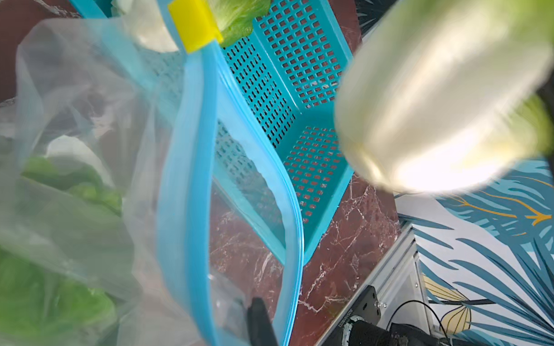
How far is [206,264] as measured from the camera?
0.262 feet

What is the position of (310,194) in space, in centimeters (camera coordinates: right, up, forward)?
(4.0, -2.4, 40.4)

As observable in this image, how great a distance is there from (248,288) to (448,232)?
0.524m

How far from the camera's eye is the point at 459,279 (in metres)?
0.774

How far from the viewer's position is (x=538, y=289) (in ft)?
2.205

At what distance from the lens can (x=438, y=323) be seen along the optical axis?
33.79 inches

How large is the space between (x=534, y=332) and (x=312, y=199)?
628 mm

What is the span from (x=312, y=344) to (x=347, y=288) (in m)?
0.118

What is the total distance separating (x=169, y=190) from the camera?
0.285 ft

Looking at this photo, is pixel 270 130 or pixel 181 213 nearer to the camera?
pixel 181 213

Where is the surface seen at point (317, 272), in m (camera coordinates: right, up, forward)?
(0.064, -0.152, 0.540)

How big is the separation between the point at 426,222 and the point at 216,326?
2.564 feet

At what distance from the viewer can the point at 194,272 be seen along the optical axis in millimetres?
79

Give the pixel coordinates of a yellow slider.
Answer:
[194,19]

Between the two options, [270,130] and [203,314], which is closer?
[203,314]

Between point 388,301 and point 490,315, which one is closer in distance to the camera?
point 388,301

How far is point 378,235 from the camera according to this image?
68.5 centimetres

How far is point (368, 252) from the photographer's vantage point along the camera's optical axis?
658 millimetres
